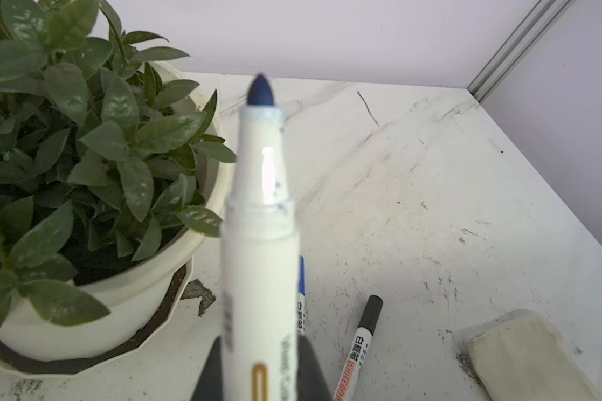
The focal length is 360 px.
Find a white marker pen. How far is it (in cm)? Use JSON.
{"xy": [260, 389], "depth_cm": 5.8}
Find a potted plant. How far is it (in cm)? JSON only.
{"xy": [41, 167], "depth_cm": 15.3}
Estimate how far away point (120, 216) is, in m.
0.171
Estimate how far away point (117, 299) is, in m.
0.147
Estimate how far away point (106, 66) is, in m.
0.170
